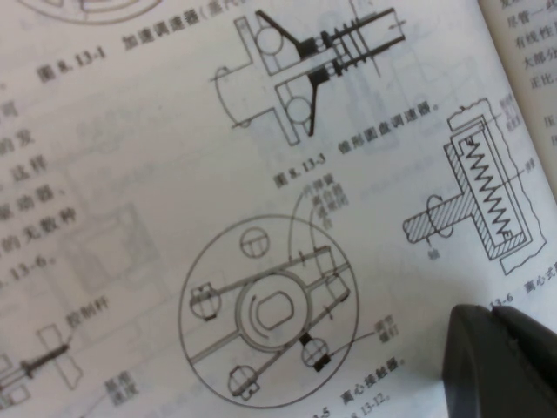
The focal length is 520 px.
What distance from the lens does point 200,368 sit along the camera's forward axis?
10.8cm

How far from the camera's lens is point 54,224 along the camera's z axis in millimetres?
100

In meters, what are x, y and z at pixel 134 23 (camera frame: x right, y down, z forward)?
(-0.028, -0.038, 0.106)

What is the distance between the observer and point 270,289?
11.3 cm

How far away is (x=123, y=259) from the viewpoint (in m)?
0.10

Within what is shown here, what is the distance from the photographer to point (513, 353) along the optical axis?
0.08 meters

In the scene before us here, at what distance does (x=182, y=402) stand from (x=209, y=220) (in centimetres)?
3.7

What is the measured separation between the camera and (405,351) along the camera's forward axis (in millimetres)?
123

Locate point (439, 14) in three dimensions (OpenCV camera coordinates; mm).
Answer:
(40, -49, 129)

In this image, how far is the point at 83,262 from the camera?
0.10 metres

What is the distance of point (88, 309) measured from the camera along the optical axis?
0.10 m

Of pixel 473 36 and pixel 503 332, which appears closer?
pixel 503 332

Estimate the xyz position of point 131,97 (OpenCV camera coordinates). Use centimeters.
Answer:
(-2.9, -2.3, 10.5)

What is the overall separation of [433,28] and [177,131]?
0.07m

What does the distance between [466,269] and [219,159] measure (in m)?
0.07

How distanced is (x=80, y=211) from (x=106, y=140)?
15mm

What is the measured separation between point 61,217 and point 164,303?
26mm

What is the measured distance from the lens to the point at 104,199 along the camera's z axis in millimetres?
103
